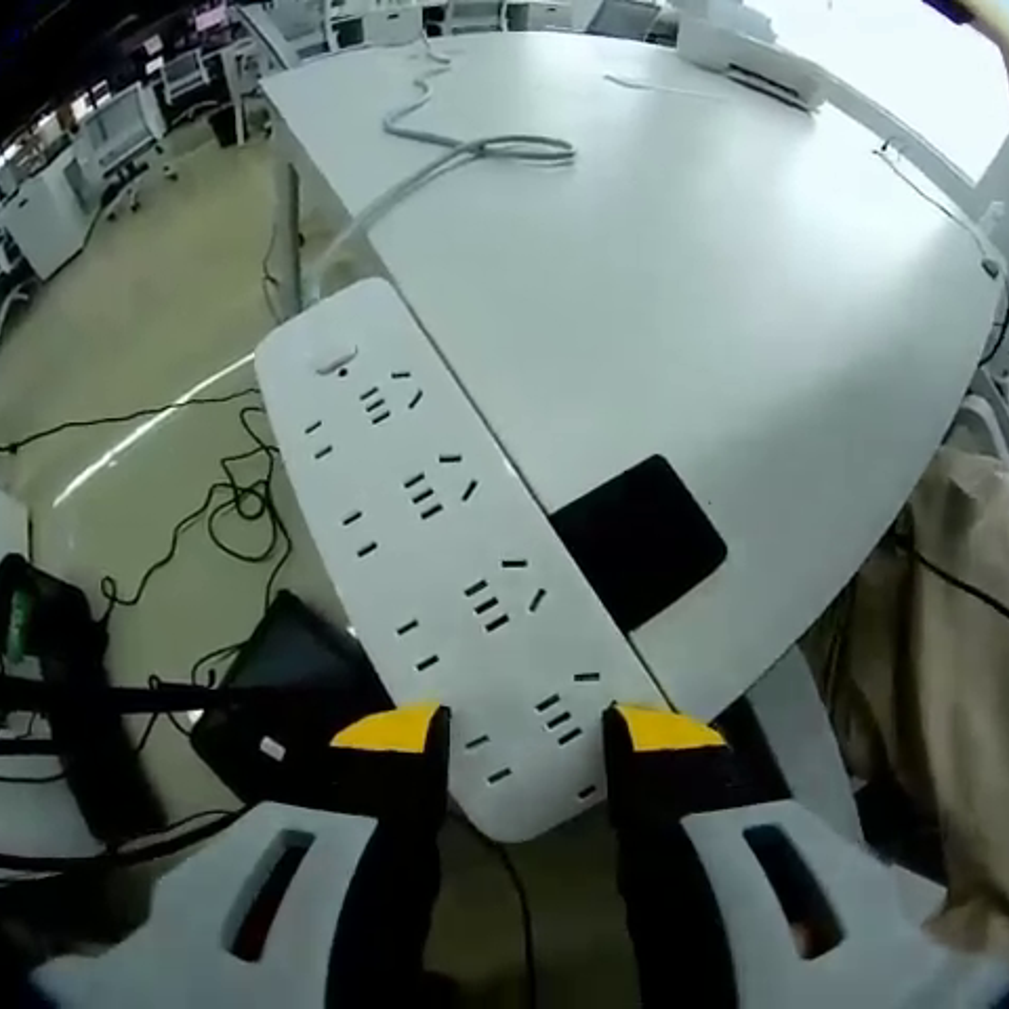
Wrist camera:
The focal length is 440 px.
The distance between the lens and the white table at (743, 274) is 0.223m.
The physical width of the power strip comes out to 0.072m.
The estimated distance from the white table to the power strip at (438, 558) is 0.245m.
